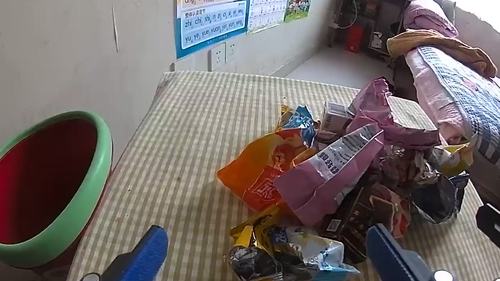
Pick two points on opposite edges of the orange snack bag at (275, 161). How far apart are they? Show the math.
Physical span: about 8.9 cm
Edges: (238, 195), (302, 138)
Span in the image = sqrt((302 - 238)^2 + (195 - 138)^2) = 86 px
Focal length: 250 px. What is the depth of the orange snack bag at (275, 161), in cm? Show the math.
Depth = focal length * physical span / span in the image = 250 * 8.9 / 86 = 25.9 cm
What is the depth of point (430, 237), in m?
0.237
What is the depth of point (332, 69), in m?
1.771
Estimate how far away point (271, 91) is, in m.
0.431
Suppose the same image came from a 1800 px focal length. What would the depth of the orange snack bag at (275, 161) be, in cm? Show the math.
Depth = focal length * physical span / span in the image = 1800 * 8.9 / 86 = 186.3 cm
